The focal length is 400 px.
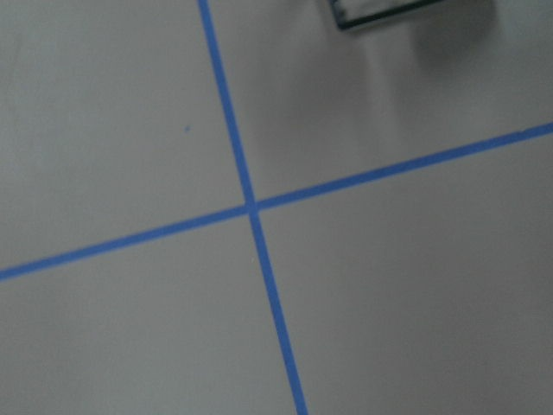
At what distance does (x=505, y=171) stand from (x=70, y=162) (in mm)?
431

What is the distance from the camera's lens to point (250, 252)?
1.292ft

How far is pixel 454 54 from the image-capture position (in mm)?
393

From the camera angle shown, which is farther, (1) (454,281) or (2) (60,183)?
(2) (60,183)

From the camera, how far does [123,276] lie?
0.399 meters

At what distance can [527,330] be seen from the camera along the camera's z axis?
0.376 metres

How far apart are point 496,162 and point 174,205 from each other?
31.7 cm

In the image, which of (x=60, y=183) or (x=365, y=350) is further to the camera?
(x=60, y=183)

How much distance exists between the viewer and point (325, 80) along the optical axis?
0.399 meters

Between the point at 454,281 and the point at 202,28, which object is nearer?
the point at 454,281

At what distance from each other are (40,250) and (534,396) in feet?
1.639

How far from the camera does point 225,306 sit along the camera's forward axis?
1.287ft

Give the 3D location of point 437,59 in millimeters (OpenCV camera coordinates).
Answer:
(158, -147, 394)

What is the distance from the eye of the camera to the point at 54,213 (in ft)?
1.334

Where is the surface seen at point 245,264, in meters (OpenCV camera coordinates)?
(-0.030, 0.054, 0.393)

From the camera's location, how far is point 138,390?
0.393m

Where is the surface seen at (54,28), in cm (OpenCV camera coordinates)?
(-23.1, -18.9, 41.6)

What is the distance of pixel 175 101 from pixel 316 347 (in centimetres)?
28.1

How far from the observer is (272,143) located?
15.68 inches

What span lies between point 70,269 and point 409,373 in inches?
13.68

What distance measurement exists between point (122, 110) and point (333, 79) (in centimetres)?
21.6
